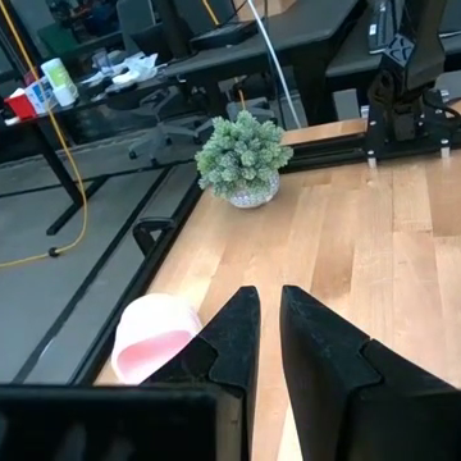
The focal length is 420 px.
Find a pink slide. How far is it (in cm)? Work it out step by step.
Position in the image: (159, 325)
Edge pixels: (111, 363), (186, 301)
Size in the image = √((186 − 111)² + (363 − 301)²) = 97 px
True size ≈ 10.8 cm
Distance from the camera = focal length × true size ÷ size in the image = 420 × 10.8 ÷ 97 = 46.8 cm
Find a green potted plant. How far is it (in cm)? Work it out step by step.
Position in the image: (242, 158)
Edge pixels: (223, 198), (262, 123)
Size in the image = √((262 − 223)² + (198 − 123)²) = 85 px
True size ≈ 12.8 cm
Distance from the camera = focal length × true size ÷ size in the image = 420 × 12.8 ÷ 85 = 63.2 cm
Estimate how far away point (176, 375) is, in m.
0.06
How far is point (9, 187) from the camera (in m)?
4.16
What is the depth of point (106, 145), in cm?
416.8
